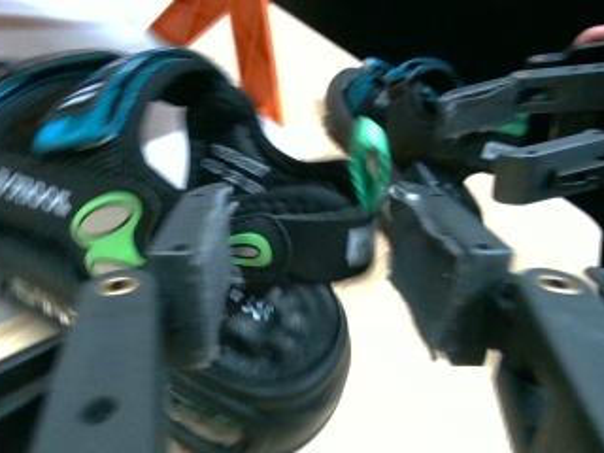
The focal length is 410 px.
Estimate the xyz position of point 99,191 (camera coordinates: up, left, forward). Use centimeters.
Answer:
(1.1, 6.4, 12.5)

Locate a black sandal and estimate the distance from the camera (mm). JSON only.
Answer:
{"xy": [119, 227], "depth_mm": 121}

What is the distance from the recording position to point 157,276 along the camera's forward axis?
0.244 feet

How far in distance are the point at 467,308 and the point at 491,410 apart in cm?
15.1

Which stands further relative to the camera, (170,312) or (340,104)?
(340,104)

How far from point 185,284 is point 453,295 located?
5.2cm

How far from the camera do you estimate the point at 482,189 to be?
0.37 metres

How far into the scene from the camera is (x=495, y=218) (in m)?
0.35

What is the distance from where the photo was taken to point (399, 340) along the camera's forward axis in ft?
0.69

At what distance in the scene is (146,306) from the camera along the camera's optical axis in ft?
0.22

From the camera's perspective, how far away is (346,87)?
33.2 cm

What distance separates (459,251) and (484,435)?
0.492 ft

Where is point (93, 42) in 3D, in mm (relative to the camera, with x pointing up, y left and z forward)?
(129, 146, 279)

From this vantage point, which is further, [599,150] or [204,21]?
[204,21]

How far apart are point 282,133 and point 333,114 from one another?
0.212 feet

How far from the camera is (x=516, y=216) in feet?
1.20

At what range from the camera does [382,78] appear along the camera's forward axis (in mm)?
302

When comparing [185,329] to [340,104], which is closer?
[185,329]
